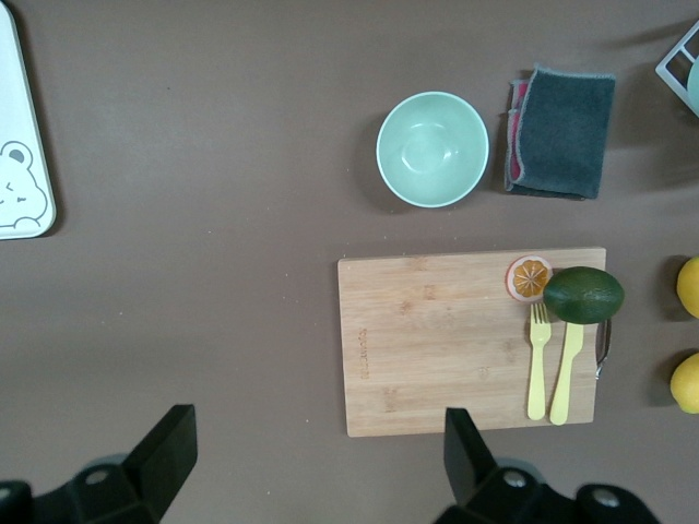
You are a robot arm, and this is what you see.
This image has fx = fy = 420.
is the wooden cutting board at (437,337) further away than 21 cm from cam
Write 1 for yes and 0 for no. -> 1
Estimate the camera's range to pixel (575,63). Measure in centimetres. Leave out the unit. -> 48.2
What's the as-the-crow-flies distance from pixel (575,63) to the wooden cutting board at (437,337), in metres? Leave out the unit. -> 0.360
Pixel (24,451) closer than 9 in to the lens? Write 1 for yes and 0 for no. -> 0
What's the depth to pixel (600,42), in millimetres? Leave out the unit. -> 478
